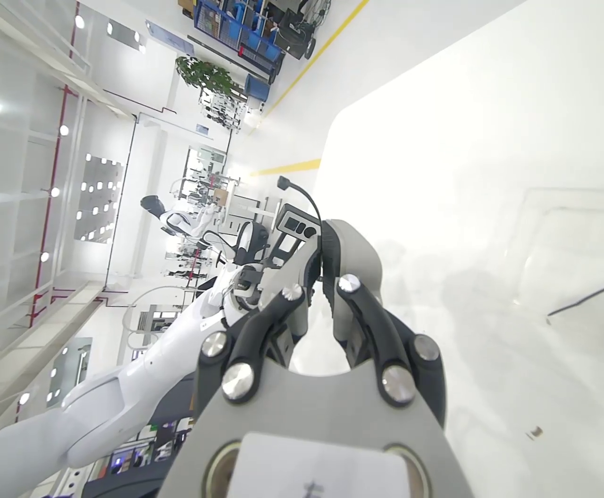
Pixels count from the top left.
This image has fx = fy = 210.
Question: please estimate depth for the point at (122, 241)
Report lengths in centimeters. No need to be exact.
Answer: 513 centimeters

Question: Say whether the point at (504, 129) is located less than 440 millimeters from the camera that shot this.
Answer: yes

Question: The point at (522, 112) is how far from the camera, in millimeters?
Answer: 202 millimeters

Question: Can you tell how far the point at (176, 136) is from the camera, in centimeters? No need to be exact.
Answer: 534 centimeters

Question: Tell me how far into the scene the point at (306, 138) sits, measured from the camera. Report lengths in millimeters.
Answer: 2524 millimeters

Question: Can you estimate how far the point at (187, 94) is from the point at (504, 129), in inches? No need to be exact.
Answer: 264 inches

